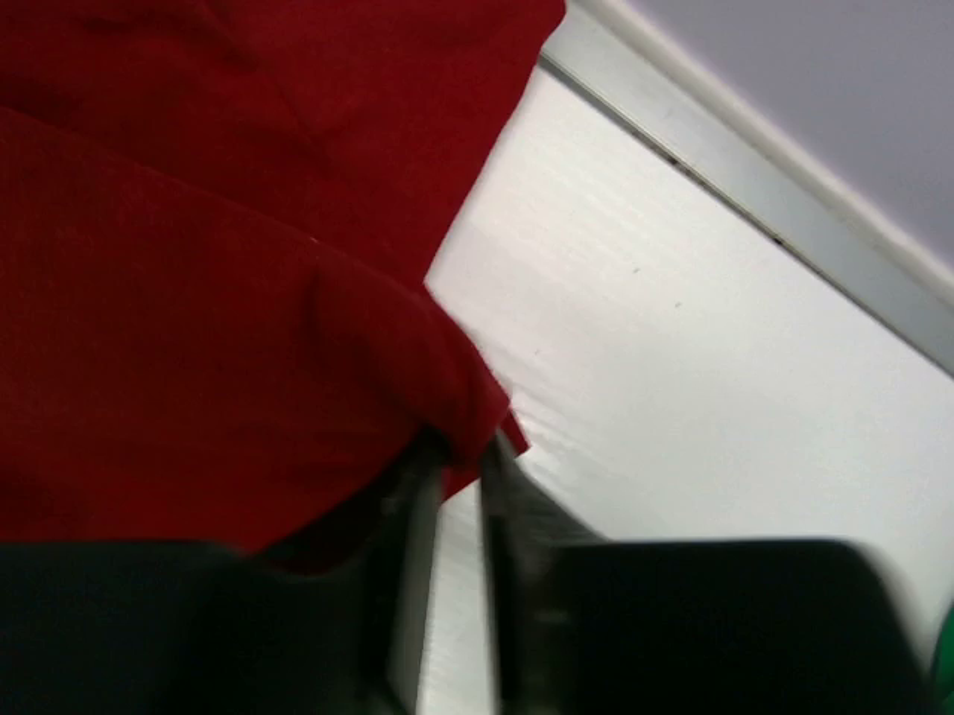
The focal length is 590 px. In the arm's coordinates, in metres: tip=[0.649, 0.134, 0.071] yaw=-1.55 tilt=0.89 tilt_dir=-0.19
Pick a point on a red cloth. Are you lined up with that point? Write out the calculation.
Red cloth: at (474, 399)
Going straight down, the gripper lands at: (458, 437)
Gap right in the image ≈ 0.005 m
Gap up in the image ≈ 0.009 m
Image right, in the arm's axes = (cos(yaw), sin(yaw)) = (cos(-1.55), sin(-1.55)) = (0.021, -1.000)
Image up, in the arm's axes = (-sin(yaw), cos(yaw)) = (1.000, 0.021)
Move = gap right × image right + gap up × image up = 0.005 × (0.021, -1.000) + 0.009 × (1.000, 0.021) = (0.009, -0.005) m
Goal = tip + move = (0.649, 0.134) + (0.009, -0.005) = (0.658, 0.129) m
Distance to move = √(0.009² + (-0.005)²) = 0.010 m
Lined up (within 0.02 m)? 0.010 < 0.02, so yes
